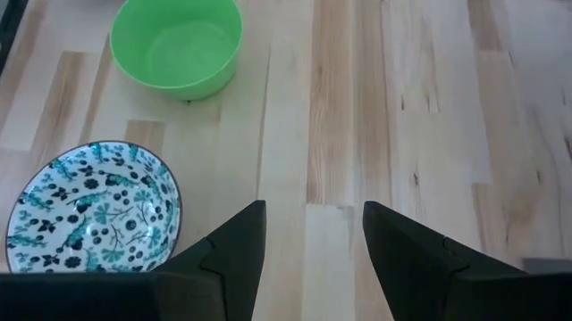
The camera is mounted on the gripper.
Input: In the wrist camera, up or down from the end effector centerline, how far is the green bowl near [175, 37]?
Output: Offset is 7.4 centimetres up.
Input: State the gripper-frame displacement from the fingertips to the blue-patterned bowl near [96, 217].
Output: The fingertips need to go 17.3 centimetres left, 7.3 centimetres down and 11.5 centimetres forward.
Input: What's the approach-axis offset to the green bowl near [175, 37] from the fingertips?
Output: 23.7 centimetres or so.
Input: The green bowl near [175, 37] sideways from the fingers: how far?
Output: My estimate is 13.0 centimetres left.
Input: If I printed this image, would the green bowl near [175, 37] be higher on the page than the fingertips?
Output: Yes.
